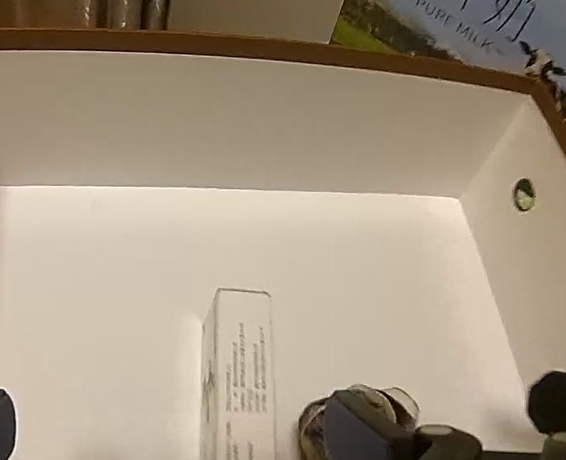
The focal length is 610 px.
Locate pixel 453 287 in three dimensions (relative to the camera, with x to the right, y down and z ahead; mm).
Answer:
(113, 36, 388)

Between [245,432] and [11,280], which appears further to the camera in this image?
[11,280]

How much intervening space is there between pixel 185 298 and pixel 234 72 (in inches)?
4.91

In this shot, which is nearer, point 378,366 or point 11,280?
point 11,280

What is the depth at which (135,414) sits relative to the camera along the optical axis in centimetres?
28.5

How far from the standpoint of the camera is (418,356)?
13.82 inches

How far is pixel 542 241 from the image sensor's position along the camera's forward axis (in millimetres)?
349

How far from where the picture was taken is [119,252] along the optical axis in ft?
1.101

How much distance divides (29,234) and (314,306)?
0.555ft

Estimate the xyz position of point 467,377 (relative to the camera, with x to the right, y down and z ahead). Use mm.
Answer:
(115, 87, 352)

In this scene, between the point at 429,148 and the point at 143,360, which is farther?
the point at 429,148

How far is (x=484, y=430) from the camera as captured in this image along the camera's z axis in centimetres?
33.3

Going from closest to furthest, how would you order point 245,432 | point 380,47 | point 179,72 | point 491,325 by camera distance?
1. point 245,432
2. point 179,72
3. point 491,325
4. point 380,47

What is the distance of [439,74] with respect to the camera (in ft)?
1.086

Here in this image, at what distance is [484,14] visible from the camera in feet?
1.309

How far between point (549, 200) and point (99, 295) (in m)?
0.267

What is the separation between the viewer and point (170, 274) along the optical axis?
33.6cm

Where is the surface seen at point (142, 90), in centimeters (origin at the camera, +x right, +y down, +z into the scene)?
(-7.0, -7.2, 30.1)

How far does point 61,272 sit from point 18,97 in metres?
0.099

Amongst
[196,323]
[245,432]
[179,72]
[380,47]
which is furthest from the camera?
[380,47]

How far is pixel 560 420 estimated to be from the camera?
16.8 centimetres

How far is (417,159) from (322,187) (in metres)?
0.066
